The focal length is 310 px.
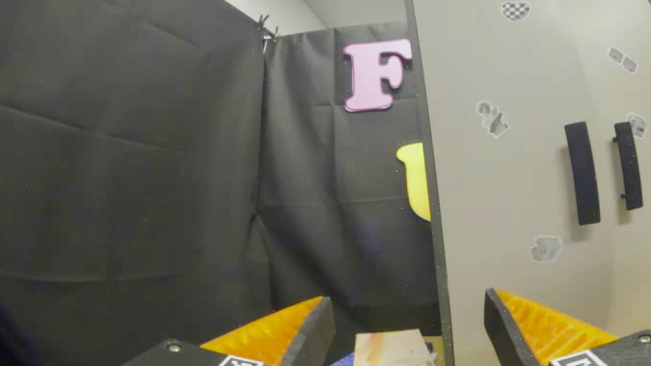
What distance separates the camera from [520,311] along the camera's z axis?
4.28 inches

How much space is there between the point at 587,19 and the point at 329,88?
983 mm

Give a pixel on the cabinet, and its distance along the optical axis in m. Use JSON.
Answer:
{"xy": [564, 157], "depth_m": 0.344}

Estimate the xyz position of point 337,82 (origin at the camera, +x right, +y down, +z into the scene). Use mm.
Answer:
(35, -455, 1184)

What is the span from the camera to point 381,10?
2539 millimetres

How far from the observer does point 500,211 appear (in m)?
0.40

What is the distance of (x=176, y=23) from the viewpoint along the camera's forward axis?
2.785ft

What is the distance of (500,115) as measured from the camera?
1.316ft

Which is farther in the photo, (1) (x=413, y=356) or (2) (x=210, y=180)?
(2) (x=210, y=180)

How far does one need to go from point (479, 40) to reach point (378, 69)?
76.7cm

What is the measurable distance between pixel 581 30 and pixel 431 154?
370 millimetres

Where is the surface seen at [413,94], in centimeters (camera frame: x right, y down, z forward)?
(32.3, -37.8, 107.8)

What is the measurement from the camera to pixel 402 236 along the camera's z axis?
0.99 meters

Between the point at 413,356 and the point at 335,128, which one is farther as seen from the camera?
the point at 335,128

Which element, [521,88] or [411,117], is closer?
[521,88]

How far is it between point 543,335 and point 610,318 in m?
0.44

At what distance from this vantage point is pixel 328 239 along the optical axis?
1.06 m

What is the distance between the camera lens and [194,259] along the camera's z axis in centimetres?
84.0
